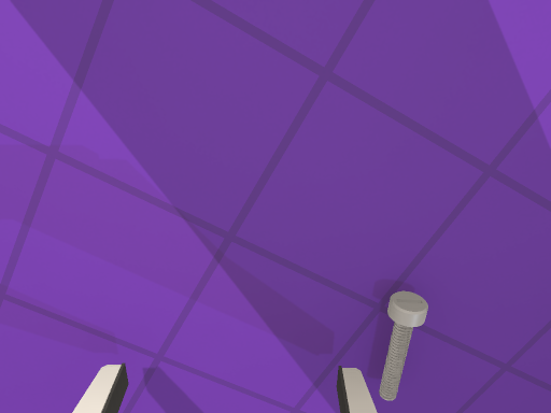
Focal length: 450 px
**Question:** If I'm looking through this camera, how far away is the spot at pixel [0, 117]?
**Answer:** 98 millimetres.

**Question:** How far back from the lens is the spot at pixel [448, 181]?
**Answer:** 106 millimetres.

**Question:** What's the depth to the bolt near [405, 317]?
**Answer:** 111 millimetres.

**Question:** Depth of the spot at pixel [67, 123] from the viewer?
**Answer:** 99 millimetres.

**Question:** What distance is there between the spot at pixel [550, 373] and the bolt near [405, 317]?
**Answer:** 57 millimetres.

